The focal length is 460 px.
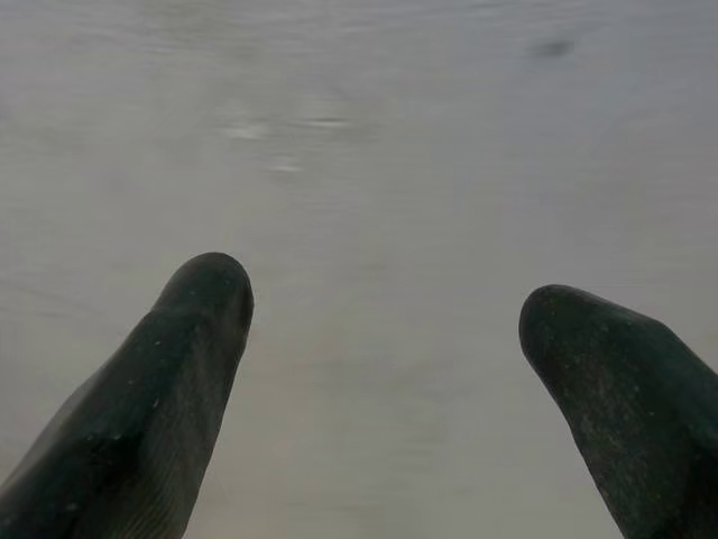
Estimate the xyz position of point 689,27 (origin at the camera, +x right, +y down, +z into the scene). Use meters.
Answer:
(0.139, -0.102, 0.192)

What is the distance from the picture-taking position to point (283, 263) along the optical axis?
272 mm

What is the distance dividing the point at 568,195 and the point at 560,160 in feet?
0.07

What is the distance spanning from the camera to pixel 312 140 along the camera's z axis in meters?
0.23

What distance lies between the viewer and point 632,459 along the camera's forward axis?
68 mm

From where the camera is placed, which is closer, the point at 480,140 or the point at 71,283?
the point at 480,140

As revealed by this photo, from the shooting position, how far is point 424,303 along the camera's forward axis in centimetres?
28.6

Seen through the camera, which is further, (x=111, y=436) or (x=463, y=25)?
(x=463, y=25)

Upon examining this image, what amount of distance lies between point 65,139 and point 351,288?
17.1cm

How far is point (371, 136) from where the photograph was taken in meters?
0.23

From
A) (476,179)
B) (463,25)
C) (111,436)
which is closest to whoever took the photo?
(111,436)

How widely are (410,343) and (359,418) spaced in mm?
91

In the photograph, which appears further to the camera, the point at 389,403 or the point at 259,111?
the point at 389,403

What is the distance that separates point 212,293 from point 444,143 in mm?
171

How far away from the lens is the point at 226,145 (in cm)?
23.1

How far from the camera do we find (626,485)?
69 millimetres

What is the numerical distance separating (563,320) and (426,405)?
272mm

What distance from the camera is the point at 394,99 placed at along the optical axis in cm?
21.5

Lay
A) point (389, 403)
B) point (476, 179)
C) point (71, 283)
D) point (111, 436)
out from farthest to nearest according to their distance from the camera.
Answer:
1. point (389, 403)
2. point (71, 283)
3. point (476, 179)
4. point (111, 436)

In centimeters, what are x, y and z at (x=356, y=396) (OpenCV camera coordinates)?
(-0.3, 9.5, 34.2)

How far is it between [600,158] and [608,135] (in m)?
0.01

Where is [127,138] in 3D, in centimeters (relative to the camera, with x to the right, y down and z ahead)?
(-11.7, -6.6, 23.0)

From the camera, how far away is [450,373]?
32.0 cm
